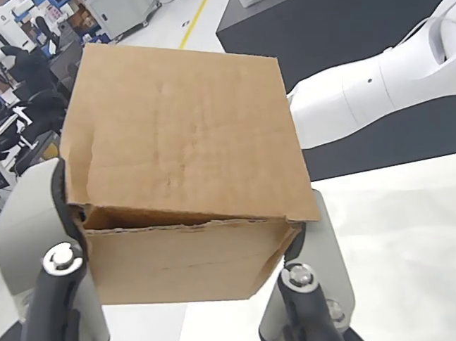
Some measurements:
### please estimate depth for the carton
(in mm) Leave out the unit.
106

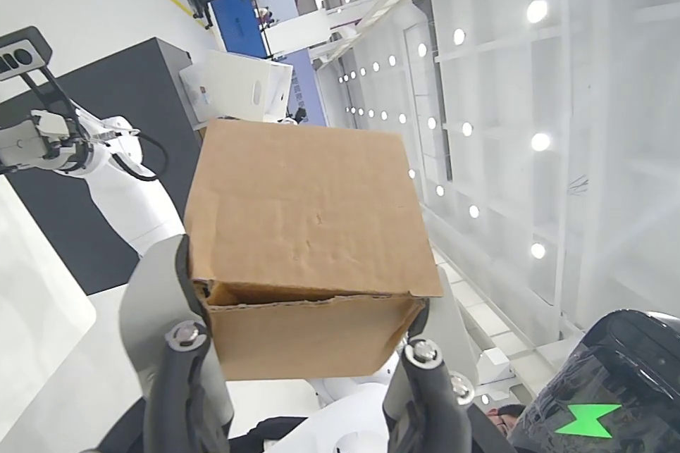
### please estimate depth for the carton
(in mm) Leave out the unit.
111

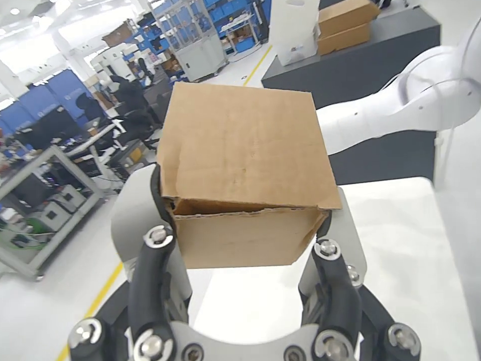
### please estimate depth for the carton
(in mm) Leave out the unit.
111

